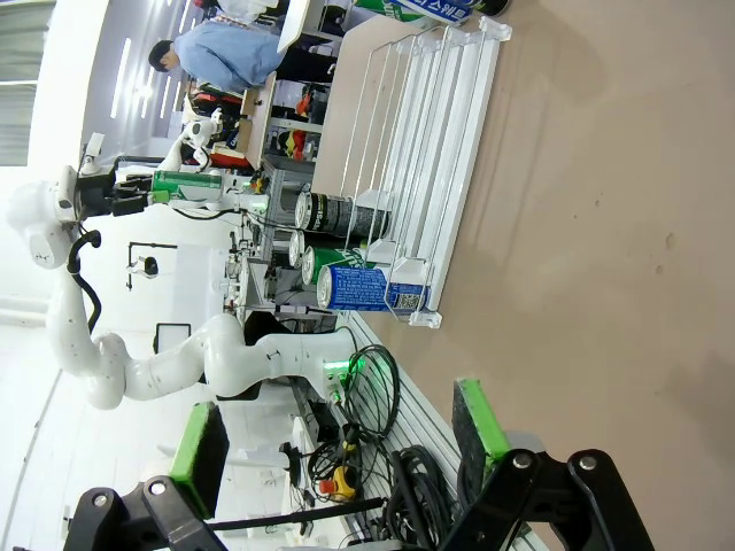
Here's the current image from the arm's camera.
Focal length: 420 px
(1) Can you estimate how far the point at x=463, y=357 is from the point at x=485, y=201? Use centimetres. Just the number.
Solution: 17.9
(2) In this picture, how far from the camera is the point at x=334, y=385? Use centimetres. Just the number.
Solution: 108.2
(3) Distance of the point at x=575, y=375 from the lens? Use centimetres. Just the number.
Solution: 31.9
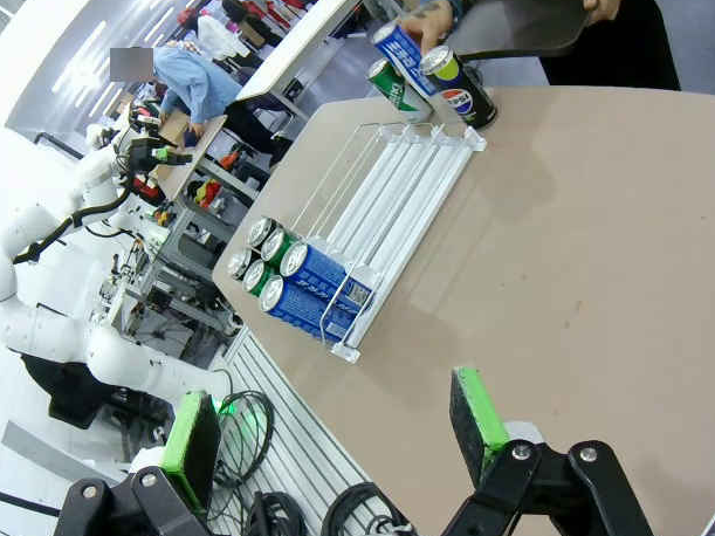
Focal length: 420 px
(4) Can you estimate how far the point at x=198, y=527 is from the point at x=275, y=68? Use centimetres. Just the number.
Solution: 226.0
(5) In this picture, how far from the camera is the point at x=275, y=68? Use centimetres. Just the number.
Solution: 201.6
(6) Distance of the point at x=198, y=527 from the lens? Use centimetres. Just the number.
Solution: 7.6
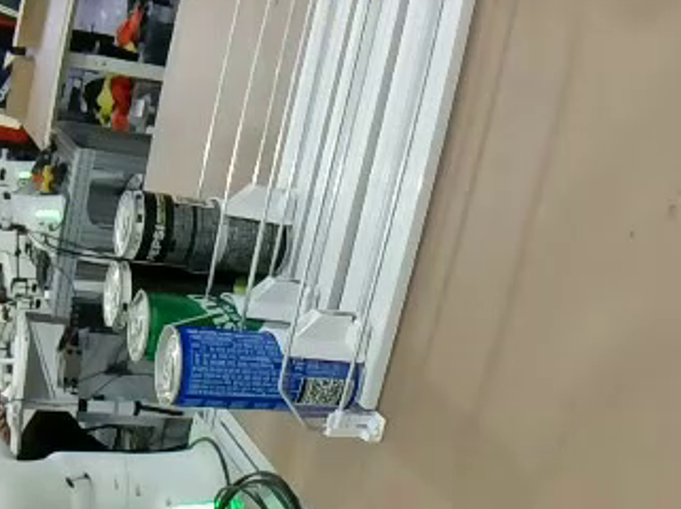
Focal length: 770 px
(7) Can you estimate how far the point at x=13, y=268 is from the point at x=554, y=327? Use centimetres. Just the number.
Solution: 327.9
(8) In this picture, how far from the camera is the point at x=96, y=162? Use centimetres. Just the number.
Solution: 253.9
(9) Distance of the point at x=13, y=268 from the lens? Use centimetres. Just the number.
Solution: 326.6
